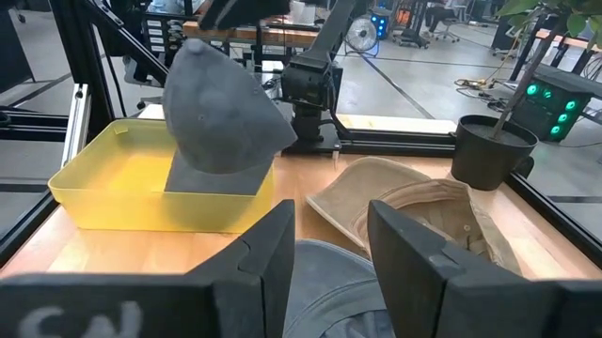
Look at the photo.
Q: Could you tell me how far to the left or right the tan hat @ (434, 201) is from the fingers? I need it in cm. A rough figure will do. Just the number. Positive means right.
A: +17
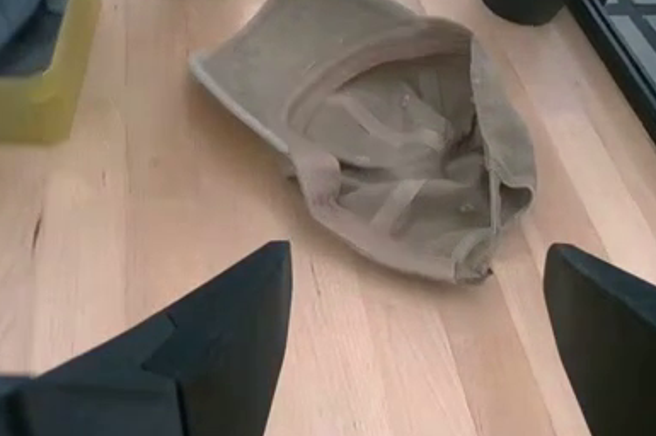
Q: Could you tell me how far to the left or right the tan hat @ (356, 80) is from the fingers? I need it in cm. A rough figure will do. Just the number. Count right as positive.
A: -2
